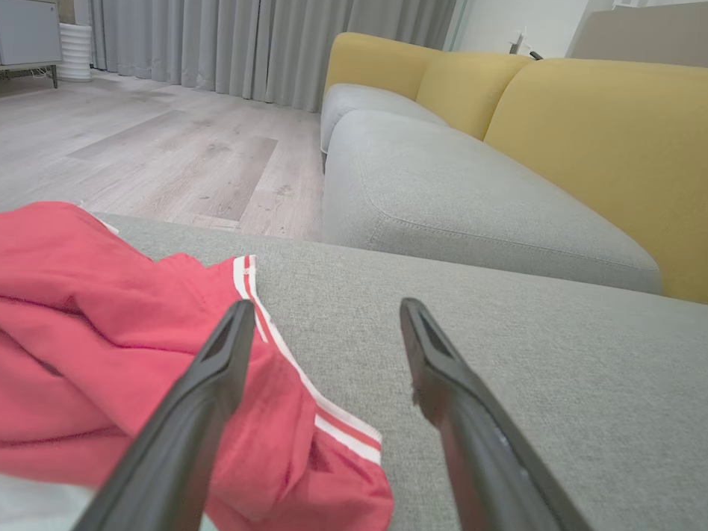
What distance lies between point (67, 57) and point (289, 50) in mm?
1640

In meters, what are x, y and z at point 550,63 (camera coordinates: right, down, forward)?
(0.652, -0.670, 1.270)

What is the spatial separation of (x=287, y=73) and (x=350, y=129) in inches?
97.36

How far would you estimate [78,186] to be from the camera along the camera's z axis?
109.8 centimetres

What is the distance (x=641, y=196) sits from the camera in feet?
2.581

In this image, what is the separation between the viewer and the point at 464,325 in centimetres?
25.9

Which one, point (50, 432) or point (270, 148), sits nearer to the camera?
point (50, 432)

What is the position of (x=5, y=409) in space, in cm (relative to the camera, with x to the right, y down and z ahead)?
(-11.0, 4.6, 10.2)

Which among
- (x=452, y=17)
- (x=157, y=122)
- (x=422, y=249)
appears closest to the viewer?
(x=422, y=249)

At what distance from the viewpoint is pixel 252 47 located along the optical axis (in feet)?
10.001

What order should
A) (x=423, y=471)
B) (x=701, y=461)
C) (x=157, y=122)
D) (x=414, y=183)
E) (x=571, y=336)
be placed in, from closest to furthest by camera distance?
1. (x=423, y=471)
2. (x=701, y=461)
3. (x=571, y=336)
4. (x=414, y=183)
5. (x=157, y=122)

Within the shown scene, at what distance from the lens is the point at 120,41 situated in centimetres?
289.1

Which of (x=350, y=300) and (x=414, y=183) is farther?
(x=414, y=183)

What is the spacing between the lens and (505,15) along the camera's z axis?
2194 mm

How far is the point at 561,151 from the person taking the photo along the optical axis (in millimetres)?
1056

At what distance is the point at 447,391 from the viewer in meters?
0.076

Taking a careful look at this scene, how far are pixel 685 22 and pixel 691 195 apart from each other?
809 mm

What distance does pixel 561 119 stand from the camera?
3.586 feet

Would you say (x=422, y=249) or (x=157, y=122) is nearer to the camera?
(x=422, y=249)

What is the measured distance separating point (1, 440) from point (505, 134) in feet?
4.988

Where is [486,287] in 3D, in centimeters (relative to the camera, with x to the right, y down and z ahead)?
(11.5, 1.9, 32.6)

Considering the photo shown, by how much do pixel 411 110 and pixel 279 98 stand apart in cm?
198.5

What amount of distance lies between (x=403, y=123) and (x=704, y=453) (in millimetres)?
1164
